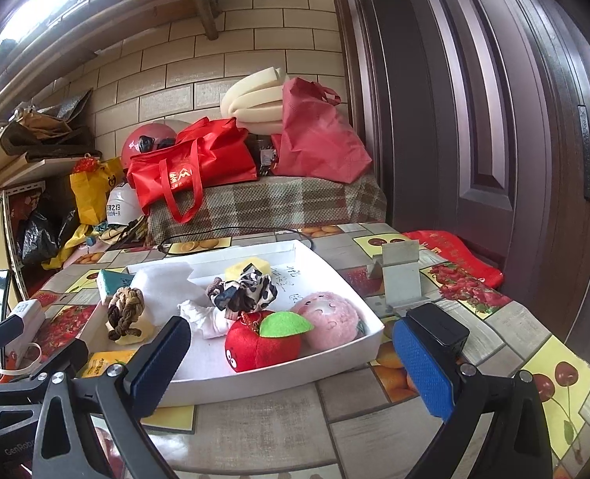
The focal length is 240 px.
Where in the image can you see the braided brown scrunchie?
(124, 308)
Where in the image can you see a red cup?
not visible
From the camera, how far is the cow-print scrunchie?
7.6 in
Where in the image can you see the black block?
(437, 329)
